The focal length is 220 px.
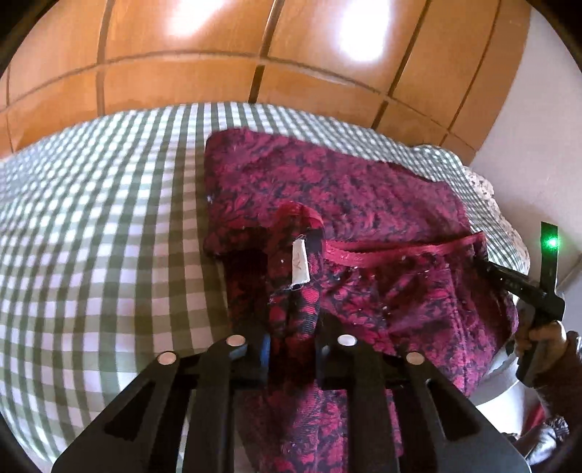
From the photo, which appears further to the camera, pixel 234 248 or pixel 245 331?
pixel 234 248

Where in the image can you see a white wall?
[527, 127]

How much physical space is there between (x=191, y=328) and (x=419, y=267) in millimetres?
198

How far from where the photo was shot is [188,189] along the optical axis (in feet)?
0.76

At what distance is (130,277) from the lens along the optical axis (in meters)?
0.15

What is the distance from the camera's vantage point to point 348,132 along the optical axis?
489mm

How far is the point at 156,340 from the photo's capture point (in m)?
0.13

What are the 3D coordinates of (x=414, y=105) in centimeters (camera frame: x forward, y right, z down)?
(57.5, 41.3, -46.0)

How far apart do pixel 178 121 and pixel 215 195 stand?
0.936 ft

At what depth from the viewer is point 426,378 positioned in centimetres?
5.3

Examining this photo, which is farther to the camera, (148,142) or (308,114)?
(308,114)

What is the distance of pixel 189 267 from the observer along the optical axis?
0.569 feet

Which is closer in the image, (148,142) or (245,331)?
(245,331)

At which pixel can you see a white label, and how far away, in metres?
[300, 264], 0.102 metres

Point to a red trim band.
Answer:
[400,251]

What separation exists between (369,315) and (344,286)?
0.098 ft

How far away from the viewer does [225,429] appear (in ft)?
0.13

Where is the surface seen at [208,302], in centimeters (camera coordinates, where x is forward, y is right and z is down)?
(15.9, -6.4, 4.6)

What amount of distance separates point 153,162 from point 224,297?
0.705ft

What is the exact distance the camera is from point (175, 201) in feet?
0.71
